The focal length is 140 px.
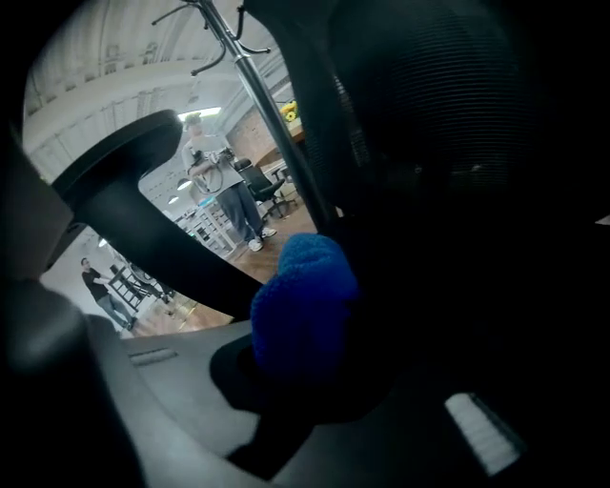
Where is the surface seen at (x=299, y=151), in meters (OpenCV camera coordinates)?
(-0.017, -0.229, 0.326)

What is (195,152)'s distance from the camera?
94.6 centimetres

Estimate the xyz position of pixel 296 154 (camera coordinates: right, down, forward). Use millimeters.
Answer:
(-24, -217, 324)

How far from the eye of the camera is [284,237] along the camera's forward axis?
4.853 feet

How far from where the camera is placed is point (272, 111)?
264mm

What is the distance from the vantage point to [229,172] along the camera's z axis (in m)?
1.227

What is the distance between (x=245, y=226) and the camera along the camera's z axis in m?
1.473

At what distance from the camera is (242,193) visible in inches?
54.51

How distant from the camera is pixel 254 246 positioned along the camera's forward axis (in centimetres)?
153.6

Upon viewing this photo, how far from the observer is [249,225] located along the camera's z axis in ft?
4.978

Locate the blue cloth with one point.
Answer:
(303, 305)
